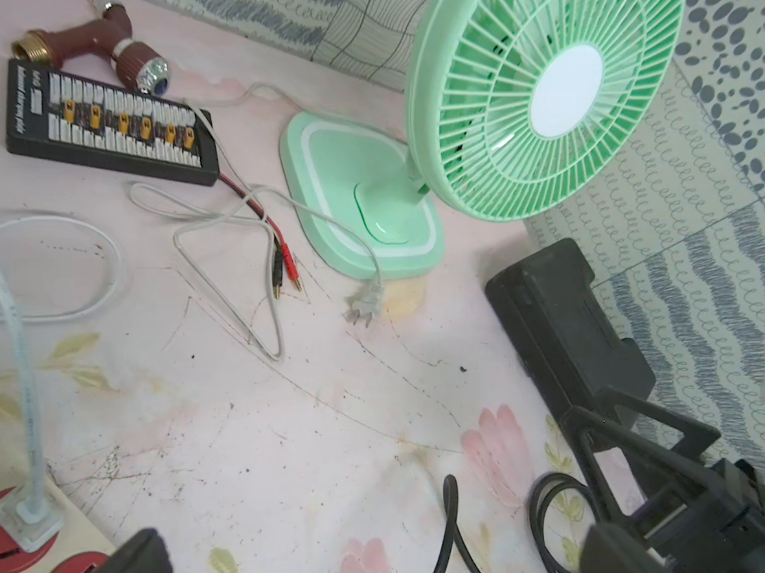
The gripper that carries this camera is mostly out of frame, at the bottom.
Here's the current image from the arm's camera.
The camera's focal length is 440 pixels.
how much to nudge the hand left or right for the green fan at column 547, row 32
113 millimetres to the right, more or less.
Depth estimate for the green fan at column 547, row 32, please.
Somewhere near 290 millimetres.
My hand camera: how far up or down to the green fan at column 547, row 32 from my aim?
Just 108 millimetres up.
